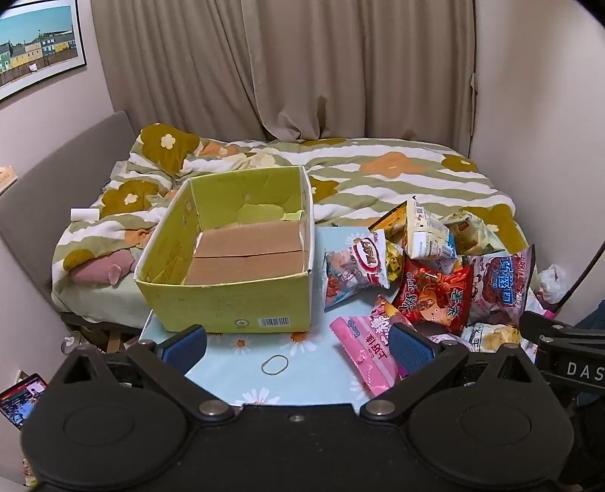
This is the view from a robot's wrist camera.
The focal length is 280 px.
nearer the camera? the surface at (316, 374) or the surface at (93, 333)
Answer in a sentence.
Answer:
Pretty sure it's the surface at (316, 374).
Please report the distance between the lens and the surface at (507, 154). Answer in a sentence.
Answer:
It's roughly 1.00 m from the lens.
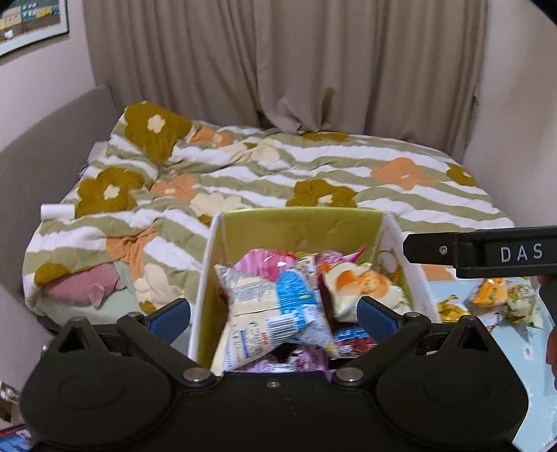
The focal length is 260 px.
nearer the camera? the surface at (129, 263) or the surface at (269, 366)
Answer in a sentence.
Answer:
Pretty sure it's the surface at (269, 366).
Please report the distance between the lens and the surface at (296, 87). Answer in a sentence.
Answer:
It's roughly 1.11 m from the lens.
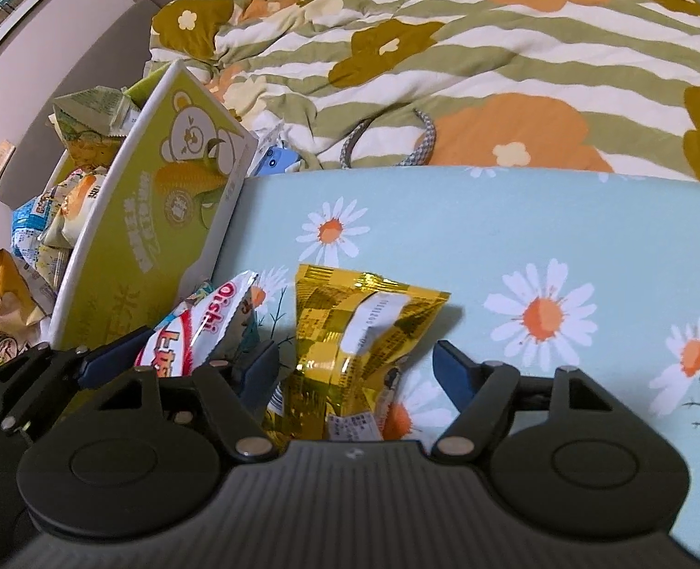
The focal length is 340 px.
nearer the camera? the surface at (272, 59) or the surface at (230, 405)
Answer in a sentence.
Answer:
Pretty sure it's the surface at (230, 405).
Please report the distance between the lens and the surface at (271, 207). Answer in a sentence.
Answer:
It's roughly 0.27 m from the lens.
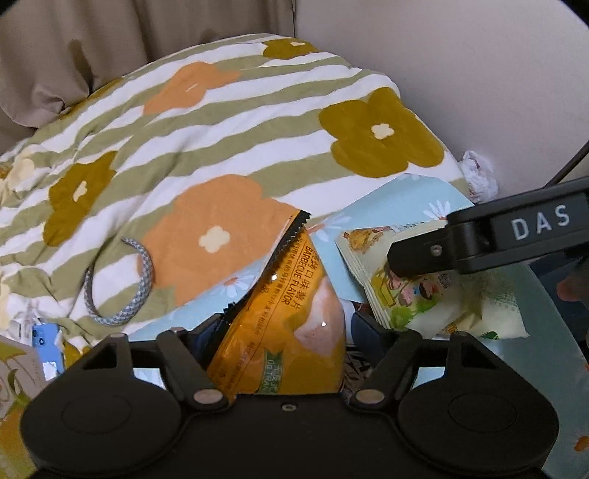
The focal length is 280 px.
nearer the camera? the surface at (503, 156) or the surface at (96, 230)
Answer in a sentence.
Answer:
Pretty sure it's the surface at (96, 230).
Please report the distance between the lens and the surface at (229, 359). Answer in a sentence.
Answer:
It's roughly 0.11 m from the lens.
